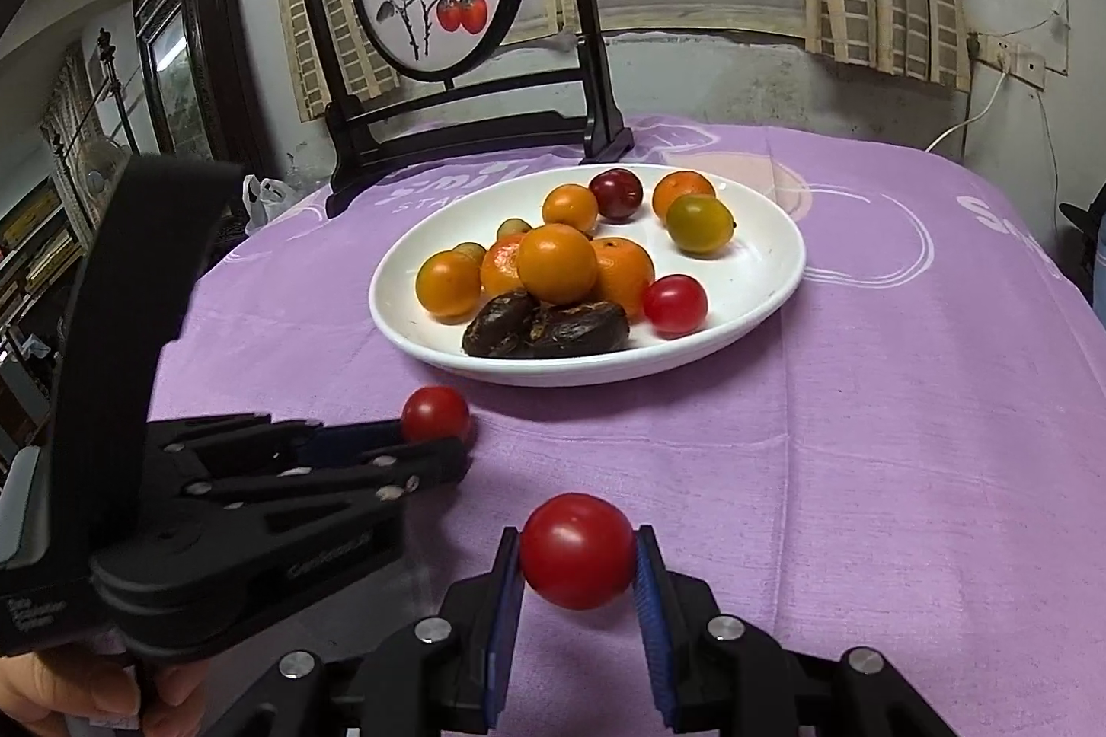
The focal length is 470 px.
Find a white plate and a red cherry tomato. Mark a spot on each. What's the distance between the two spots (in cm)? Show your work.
White plate: pixel (754, 274), depth ≈ 24.7 cm
Red cherry tomato: pixel (576, 542), depth ≈ 10.4 cm
Offset in the image plane ≈ 15.1 cm
Depth offset = 24.7 − 10.4 = 14.3 cm
Distance = √(offset in the image plane² + depth offset²) = √(15.1² + 14.3²) = 20.8 cm
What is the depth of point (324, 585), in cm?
8.9
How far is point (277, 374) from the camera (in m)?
0.262
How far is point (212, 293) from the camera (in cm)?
38.0
